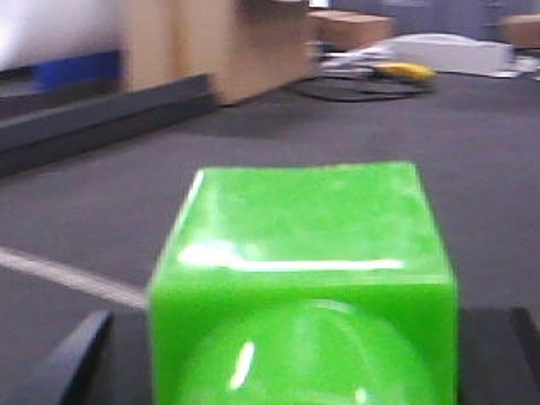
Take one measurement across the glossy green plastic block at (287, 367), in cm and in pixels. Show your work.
True size ≈ 3.5 cm
Endpoints: (154, 367), (455, 367)
Size in the image = 455 - 154 = 301 px
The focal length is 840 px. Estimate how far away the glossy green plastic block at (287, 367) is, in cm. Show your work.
Depth = focal length · true size / size in the image = 840 · 3.5 / 301 = 9.8 cm
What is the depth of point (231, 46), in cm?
181.5
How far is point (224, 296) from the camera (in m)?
0.098
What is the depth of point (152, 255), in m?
1.003
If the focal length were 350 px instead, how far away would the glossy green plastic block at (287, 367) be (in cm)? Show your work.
Depth = focal length · true size / size in the image = 350 · 3.5 / 301 = 4.1 cm
